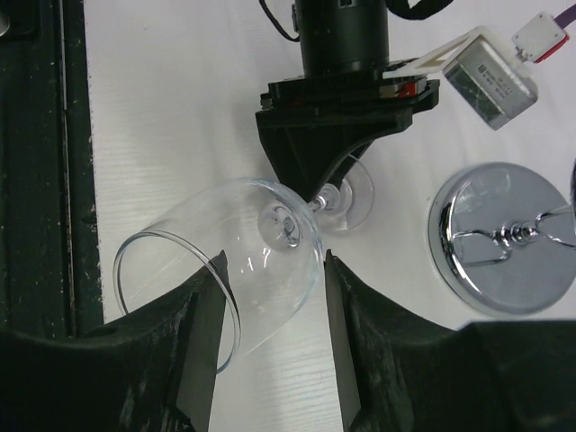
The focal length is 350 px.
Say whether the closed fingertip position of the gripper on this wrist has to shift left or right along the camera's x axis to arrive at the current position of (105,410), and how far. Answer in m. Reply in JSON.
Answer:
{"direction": "left", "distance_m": 0.024}

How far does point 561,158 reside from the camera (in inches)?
14.39

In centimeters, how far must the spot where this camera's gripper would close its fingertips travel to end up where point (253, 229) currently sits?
15.5

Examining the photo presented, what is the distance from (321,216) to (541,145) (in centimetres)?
24.9

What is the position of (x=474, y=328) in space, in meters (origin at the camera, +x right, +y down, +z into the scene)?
(0.018, 0.011, 0.035)

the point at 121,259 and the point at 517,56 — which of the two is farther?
the point at 121,259

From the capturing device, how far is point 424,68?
6.97 inches

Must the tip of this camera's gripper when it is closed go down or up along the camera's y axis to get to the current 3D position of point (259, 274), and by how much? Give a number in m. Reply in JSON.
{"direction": "down", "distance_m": 0.028}

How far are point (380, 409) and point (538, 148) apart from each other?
40.0 cm

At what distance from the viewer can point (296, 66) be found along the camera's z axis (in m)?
0.346

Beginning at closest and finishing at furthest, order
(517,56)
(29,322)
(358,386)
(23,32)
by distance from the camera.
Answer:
(358,386) < (517,56) < (29,322) < (23,32)

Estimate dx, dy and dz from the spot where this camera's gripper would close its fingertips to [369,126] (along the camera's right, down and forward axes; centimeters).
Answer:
(4.9, -6.9, 4.3)

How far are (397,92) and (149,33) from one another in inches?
10.38

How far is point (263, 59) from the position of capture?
13.50 inches

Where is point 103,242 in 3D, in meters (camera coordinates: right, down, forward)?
(-0.156, 0.021, 0.293)

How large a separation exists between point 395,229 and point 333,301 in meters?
0.223

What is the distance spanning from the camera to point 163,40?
0.333 m

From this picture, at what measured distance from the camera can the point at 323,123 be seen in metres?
0.200

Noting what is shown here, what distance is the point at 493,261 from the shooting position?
1.028ft

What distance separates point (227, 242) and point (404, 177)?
178 mm

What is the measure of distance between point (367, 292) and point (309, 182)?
0.459ft

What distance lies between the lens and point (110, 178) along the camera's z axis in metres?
0.304

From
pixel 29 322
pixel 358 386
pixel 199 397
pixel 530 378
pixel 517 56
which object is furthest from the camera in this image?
pixel 29 322

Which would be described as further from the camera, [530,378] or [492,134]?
[492,134]

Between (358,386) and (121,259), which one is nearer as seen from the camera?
(358,386)

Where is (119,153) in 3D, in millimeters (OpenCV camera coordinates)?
(-151, -57, 309)

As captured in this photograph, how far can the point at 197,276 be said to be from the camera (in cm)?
11.9
